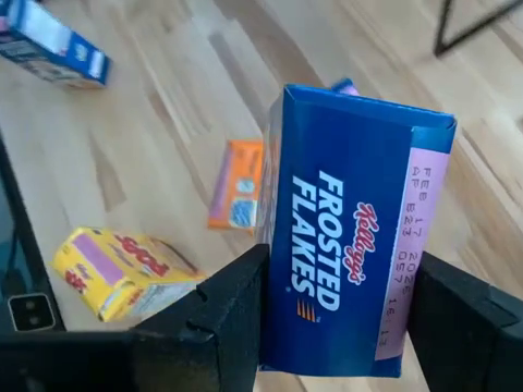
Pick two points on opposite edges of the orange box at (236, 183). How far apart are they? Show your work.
Real span ≈ 6.7 cm
Endpoints: (230, 228), (242, 140)
Span in pixels = √((242 − 230)² + (228 − 140)²) = 89 px
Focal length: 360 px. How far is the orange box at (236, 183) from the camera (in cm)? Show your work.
Depth = focal length × real span / span in pixels = 360 × 6.7 / 89 = 27.1 cm
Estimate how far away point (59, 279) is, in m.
0.43
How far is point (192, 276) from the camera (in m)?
0.37
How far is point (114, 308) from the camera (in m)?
0.27
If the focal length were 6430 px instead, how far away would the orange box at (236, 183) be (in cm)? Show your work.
Depth = focal length × real span / span in pixels = 6430 × 6.7 / 89 = 484.1 cm
